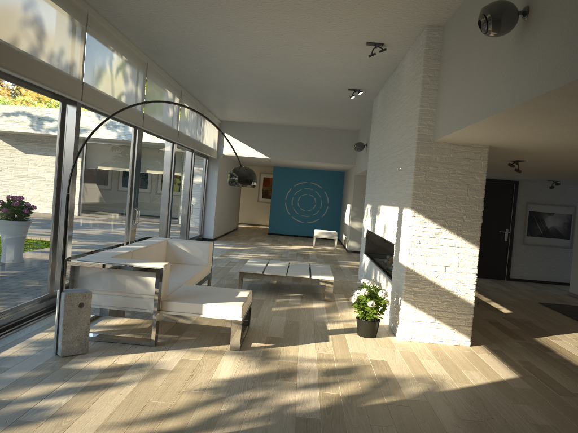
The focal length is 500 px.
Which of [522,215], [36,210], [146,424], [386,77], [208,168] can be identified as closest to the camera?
[146,424]

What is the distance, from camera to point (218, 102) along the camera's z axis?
10.0 metres

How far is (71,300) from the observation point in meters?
3.69

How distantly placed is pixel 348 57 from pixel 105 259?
370cm

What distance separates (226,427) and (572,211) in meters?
9.11

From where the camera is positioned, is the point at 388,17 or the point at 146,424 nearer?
the point at 146,424

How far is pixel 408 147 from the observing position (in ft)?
16.8

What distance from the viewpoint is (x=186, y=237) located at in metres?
10.6

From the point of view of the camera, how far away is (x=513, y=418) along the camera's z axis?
3.25m

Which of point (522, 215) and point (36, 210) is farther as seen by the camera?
point (522, 215)

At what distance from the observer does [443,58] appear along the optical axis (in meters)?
4.66

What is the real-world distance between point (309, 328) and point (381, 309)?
76cm

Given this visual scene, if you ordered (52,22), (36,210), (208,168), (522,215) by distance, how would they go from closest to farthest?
(52,22), (36,210), (522,215), (208,168)

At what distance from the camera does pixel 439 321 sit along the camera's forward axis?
15.9ft

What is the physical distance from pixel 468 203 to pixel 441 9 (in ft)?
5.89

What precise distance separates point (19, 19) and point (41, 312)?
2637 millimetres

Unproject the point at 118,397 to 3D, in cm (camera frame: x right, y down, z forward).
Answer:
(-105, 115, 308)

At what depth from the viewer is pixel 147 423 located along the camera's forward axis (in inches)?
109

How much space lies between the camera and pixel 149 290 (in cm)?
416

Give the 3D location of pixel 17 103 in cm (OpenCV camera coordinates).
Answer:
(-227, -89, 419)

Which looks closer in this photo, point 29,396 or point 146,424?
point 146,424

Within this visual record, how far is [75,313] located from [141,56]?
4.00 metres

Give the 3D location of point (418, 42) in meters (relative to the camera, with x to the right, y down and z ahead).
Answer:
(1.32, -1.71, 5.08)
